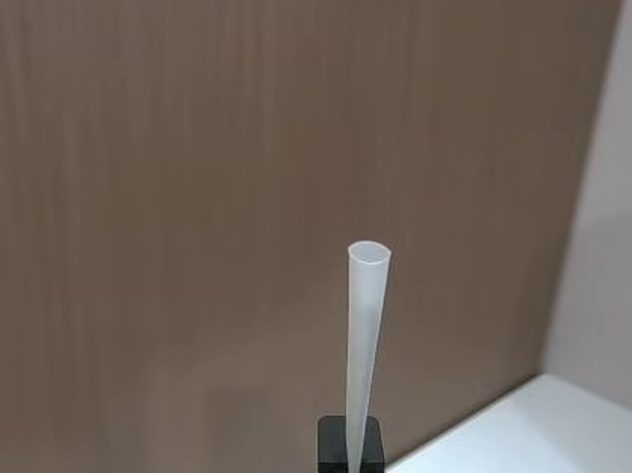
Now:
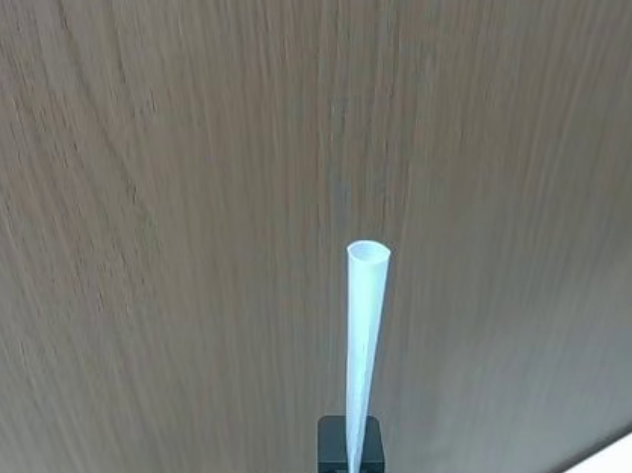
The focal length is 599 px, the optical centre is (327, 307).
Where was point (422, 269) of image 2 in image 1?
[90, 280]
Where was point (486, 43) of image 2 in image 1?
[111, 93]
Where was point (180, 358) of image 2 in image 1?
out of view
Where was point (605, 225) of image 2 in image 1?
[275, 259]
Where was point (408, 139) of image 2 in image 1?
[51, 162]
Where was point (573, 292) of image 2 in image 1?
[260, 318]
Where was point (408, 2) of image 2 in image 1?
[29, 53]
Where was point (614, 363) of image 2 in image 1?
[329, 394]
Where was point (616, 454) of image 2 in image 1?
out of view
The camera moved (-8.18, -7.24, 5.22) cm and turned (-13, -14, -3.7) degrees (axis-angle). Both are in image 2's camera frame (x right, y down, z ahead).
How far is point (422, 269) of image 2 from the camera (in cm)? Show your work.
In image 1: (90, 280)
Lens distortion: small
Corrected for the turn = (90, 280) rotated by (13, 14, 3.7) degrees = (248, 135)
Parallax in x = 248 - 422 = -174 px
Pixels from centre = 248 - 327 = -79 px
Depth = (focal length × move right - pixels from centre × move ahead) / parallax = (599 × (-8.18) - (-79) × 5.22) / (-174) = (-4899.82 - (-412.38)) / (-174) = -4487.44 / (-174) = 25.8 cm
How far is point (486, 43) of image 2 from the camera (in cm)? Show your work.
In image 1: (111, 93)
Lens distortion: small
Corrected for the turn = (111, 93) rotated by (13, 14, 3.7) degrees = (270, -70)
Parallax in x = 270 - 486 = -216 px
Pixels from centre = 270 - 327 = -57 px
Depth = (focal length × move right - pixels from centre × move ahead) / parallax = (599 × (-8.18) - (-57) × 5.22) / (-216) = (-4899.82 - (-297.54)) / (-216) = -4602.28 / (-216) = 21.3 cm
